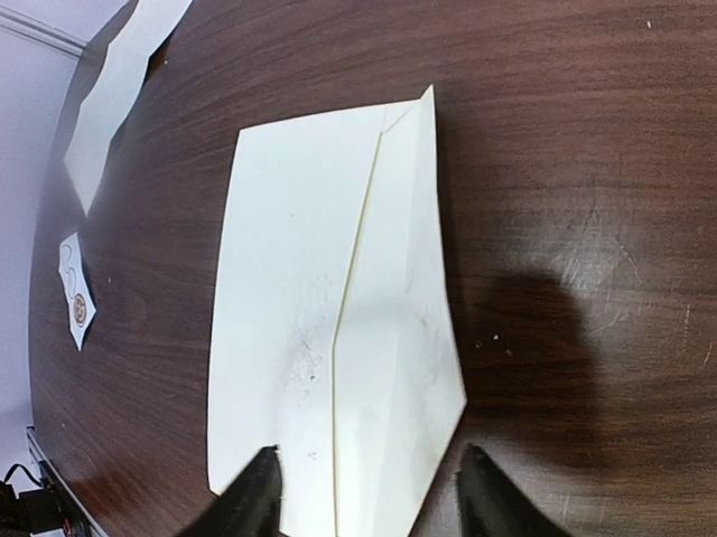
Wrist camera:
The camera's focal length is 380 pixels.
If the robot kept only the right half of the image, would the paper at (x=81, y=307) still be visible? no
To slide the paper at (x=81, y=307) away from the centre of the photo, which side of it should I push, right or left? right
